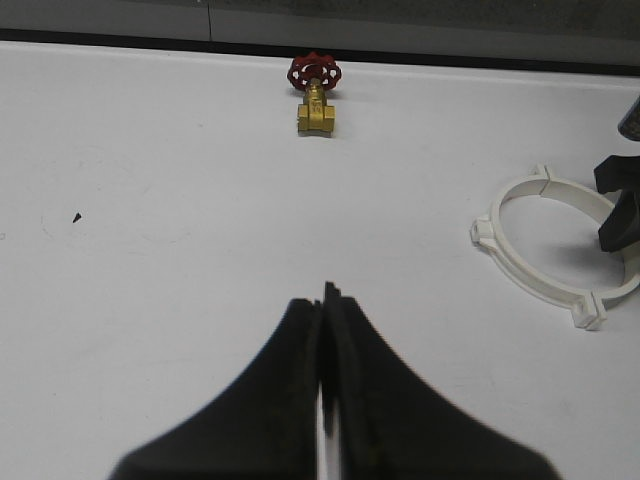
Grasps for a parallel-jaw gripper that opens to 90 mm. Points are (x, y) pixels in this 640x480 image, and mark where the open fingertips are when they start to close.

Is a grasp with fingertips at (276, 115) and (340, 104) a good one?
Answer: Yes

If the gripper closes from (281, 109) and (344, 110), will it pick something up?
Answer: Yes

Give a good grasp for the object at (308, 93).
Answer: [[293, 97], [335, 101]]

